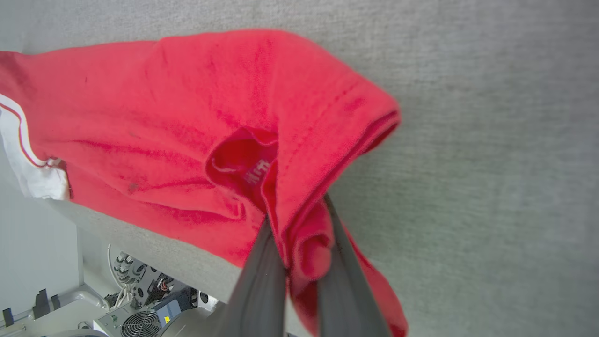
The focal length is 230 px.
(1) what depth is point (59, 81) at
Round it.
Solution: Depth: 0.19 m.
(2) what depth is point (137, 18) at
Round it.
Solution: Depth: 0.15 m.
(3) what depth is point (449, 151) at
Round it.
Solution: Depth: 0.10 m.
